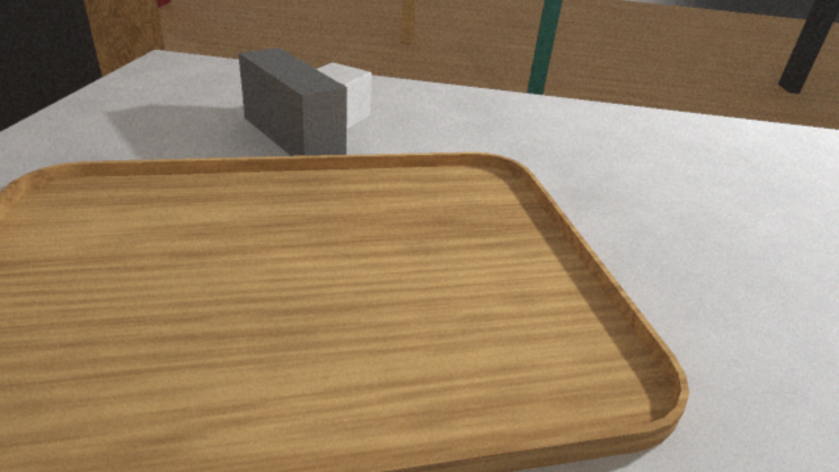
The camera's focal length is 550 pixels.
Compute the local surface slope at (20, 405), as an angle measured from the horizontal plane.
0 degrees.
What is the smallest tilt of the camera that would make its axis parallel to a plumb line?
55 degrees.
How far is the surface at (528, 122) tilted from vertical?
90 degrees.
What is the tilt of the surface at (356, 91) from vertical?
0 degrees.
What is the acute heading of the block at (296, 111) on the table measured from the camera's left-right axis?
51 degrees.
